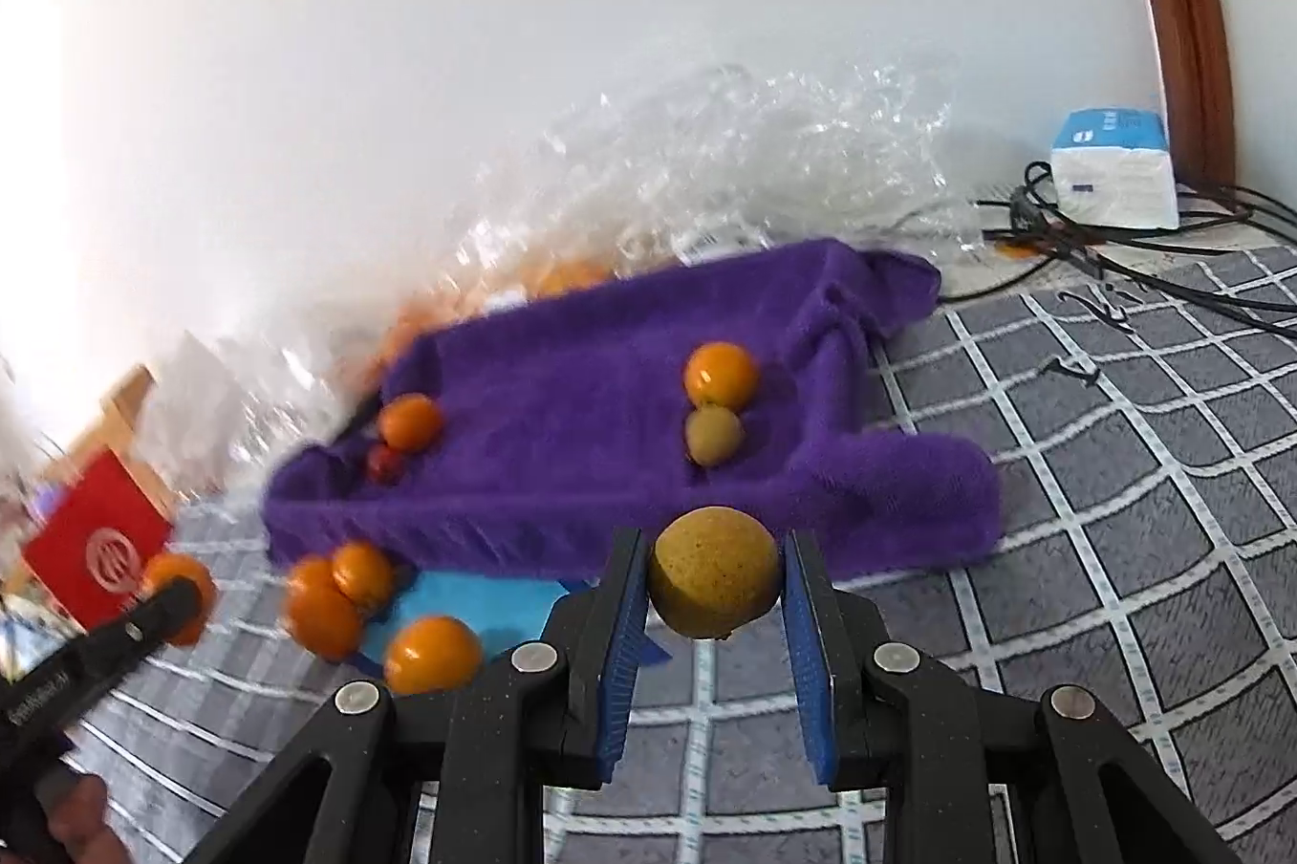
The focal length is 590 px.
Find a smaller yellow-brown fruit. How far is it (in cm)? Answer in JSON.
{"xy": [716, 571], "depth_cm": 10.5}
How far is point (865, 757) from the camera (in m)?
0.064
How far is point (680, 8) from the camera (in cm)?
40.9
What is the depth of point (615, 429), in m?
0.291
